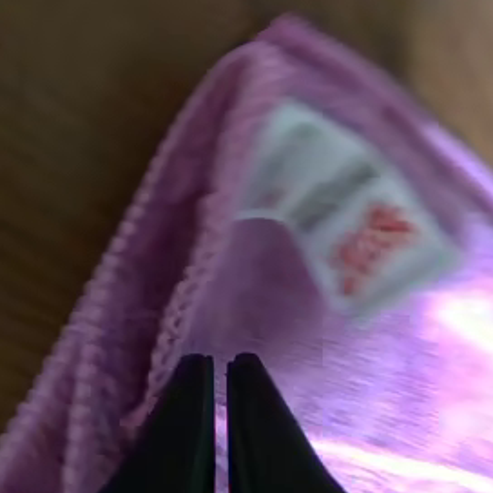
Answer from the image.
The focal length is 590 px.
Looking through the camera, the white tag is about 0.11m away.
